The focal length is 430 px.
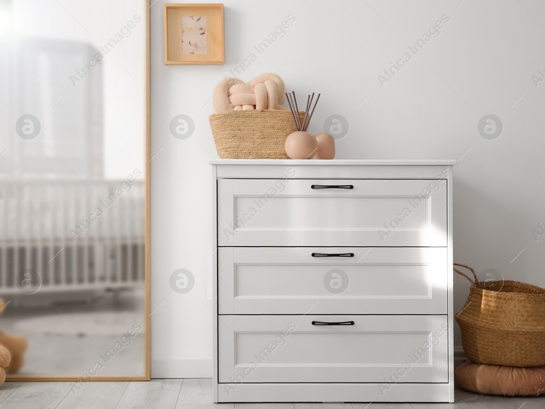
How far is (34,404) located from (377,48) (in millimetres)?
2113

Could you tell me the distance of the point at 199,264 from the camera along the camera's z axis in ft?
6.56

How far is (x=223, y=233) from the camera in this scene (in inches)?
64.9

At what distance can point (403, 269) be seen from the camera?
168 cm

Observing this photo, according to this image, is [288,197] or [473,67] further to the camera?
[473,67]

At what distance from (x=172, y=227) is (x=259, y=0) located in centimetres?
114

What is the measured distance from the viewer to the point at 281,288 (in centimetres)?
167

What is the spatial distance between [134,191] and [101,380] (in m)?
0.86

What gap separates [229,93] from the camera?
189 centimetres

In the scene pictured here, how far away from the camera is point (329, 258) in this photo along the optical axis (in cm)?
167

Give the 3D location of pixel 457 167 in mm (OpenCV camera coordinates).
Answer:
(883, -178, 2075)

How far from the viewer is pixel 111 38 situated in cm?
194

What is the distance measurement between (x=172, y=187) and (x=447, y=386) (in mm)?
1420

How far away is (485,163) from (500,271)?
521mm

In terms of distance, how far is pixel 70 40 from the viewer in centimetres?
193

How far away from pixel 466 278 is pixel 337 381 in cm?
75

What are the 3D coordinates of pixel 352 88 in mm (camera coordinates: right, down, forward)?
(376, -548, 2038)

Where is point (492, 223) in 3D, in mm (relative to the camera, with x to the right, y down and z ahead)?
(1048, 90, 2082)

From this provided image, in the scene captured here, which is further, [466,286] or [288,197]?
[466,286]

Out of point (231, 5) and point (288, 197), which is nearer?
point (288, 197)

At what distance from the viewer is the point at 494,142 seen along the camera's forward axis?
2076 mm
